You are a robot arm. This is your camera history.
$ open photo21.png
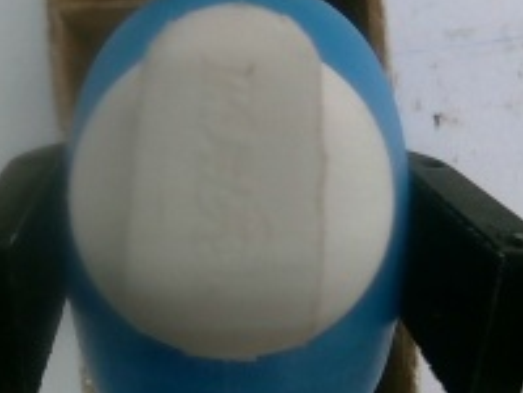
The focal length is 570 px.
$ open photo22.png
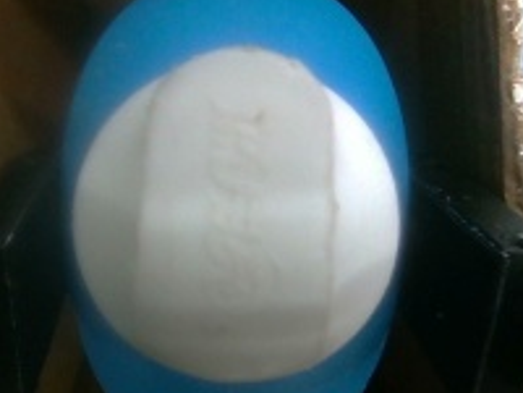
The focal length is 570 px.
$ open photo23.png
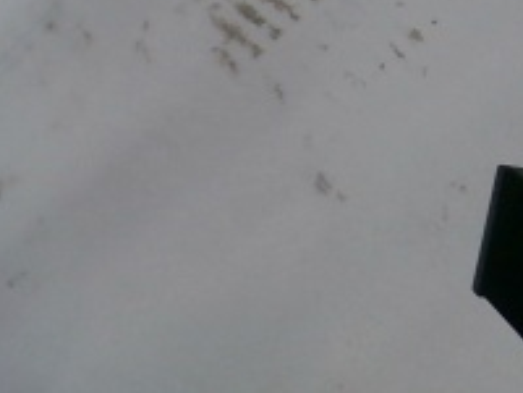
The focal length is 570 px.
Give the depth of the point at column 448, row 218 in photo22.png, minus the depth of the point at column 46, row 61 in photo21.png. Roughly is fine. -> -24 cm.
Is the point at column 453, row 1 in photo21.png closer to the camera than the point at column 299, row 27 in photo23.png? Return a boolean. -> False
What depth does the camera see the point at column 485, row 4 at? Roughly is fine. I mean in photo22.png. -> About 10 cm.
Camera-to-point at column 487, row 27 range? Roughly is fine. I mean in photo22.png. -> About 10 cm.
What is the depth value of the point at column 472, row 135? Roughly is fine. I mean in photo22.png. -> About 10 cm.
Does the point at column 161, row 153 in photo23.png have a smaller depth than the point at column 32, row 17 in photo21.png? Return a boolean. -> True
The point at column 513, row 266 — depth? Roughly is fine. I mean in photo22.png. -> About 7 cm.
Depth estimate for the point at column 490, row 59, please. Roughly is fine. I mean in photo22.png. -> About 10 cm.
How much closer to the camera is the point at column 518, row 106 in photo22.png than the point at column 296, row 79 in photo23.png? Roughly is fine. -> 16 cm.
